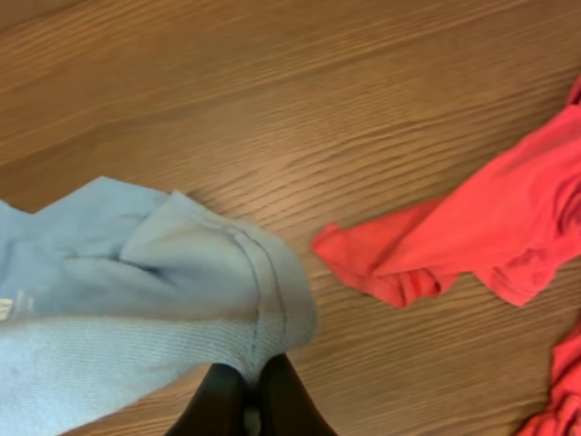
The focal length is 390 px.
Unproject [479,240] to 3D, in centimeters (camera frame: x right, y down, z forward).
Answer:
(17.3, 2.1, 37.9)

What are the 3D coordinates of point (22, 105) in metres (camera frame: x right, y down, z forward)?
(-0.304, -0.127, 0.414)

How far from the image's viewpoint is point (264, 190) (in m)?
0.405

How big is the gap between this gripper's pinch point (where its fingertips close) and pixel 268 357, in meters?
0.017

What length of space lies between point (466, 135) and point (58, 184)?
1.415 feet

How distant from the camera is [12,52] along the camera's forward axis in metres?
0.421

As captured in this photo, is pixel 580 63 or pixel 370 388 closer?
pixel 370 388

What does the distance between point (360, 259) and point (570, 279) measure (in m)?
0.199

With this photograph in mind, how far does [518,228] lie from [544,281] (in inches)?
2.15

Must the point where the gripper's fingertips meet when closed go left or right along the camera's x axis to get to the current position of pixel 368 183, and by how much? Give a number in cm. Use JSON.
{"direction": "right", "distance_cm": 8.8}

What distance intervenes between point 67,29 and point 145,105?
13.7 cm

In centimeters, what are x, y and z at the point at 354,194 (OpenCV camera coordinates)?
(6.3, -2.4, 40.6)

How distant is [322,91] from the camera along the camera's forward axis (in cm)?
41.9

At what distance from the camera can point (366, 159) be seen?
41.0 cm

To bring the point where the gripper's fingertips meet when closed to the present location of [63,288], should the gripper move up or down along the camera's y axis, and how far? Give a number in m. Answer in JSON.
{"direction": "down", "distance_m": 0.037}

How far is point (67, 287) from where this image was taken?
1.231ft

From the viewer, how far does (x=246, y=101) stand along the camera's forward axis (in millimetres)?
417

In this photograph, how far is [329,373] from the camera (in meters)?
0.384

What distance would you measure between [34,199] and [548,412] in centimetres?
54.5

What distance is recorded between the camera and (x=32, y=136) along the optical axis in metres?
0.410

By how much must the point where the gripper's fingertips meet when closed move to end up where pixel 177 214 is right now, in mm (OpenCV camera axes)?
(-104, -37, 291)

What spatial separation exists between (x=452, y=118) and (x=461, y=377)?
253 millimetres

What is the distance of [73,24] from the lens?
16.77 inches

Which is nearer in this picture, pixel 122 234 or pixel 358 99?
pixel 122 234

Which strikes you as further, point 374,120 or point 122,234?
point 374,120
